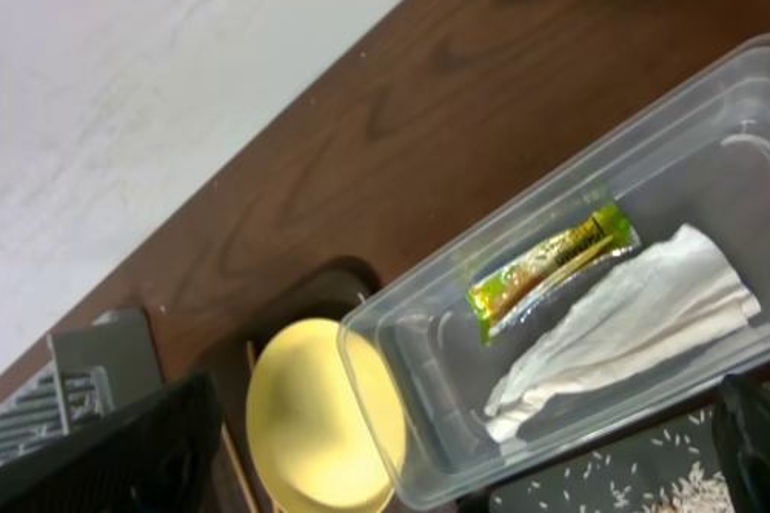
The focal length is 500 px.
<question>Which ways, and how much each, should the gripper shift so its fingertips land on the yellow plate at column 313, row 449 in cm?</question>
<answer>14.2 to the left, 31.2 down and 27.2 forward</answer>
